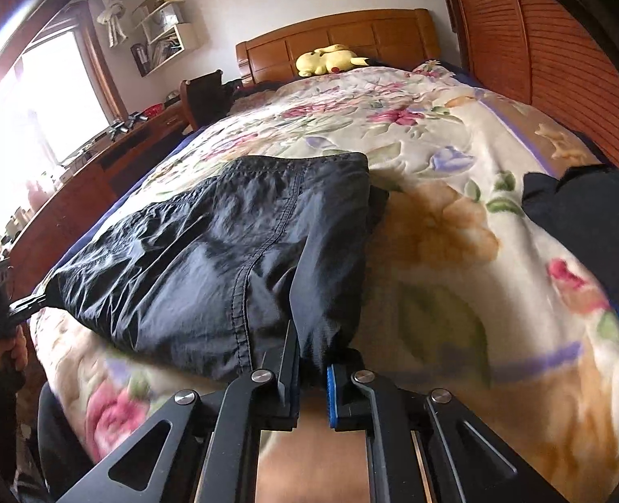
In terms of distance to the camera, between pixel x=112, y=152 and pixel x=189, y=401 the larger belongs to pixel x=112, y=152.
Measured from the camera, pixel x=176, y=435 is 4.5 centimetres away.
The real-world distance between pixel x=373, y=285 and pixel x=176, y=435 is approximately 20.3 centimetres.
